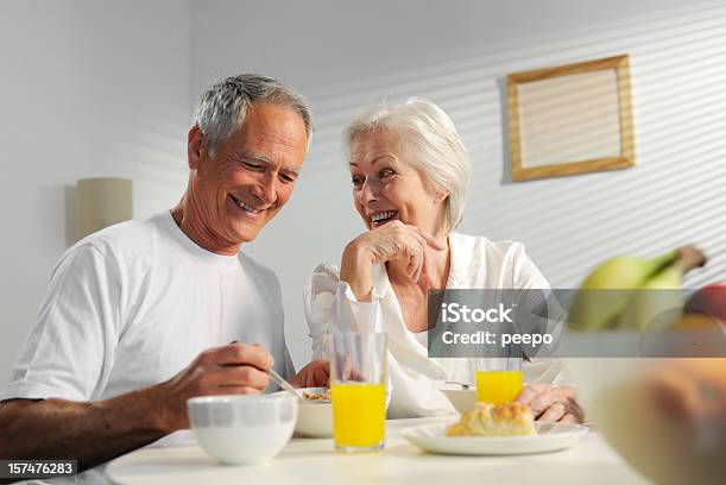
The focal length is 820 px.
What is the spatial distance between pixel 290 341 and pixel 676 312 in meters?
3.30

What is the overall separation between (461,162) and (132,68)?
7.31 feet

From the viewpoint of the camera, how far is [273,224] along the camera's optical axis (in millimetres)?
3933

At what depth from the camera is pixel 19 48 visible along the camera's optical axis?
3.42m

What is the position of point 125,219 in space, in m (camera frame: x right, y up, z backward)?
(-1.04, 0.10, -3.55)

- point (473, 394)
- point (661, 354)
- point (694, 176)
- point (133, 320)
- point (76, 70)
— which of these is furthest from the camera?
point (76, 70)

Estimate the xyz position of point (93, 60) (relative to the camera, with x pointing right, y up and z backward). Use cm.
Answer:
(-124, 84, -375)

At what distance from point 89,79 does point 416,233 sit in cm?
231

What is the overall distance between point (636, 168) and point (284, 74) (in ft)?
5.83

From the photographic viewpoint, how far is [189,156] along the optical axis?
1.96m

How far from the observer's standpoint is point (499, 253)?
2.11m

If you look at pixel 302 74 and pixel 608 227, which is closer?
pixel 608 227

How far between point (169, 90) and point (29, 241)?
114 centimetres

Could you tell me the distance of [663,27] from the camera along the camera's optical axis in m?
3.10

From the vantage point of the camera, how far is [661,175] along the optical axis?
307 cm

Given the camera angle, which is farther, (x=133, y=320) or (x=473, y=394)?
(x=133, y=320)

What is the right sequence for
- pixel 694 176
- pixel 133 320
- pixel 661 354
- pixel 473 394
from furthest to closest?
pixel 694 176, pixel 133 320, pixel 473 394, pixel 661 354

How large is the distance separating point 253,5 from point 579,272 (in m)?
2.13

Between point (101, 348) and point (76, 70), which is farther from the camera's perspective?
point (76, 70)

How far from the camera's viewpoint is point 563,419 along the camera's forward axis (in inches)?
55.8

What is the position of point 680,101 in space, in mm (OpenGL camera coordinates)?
(1190, 528, -3059)

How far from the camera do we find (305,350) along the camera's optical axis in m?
3.79

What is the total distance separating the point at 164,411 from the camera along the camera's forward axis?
4.13 ft
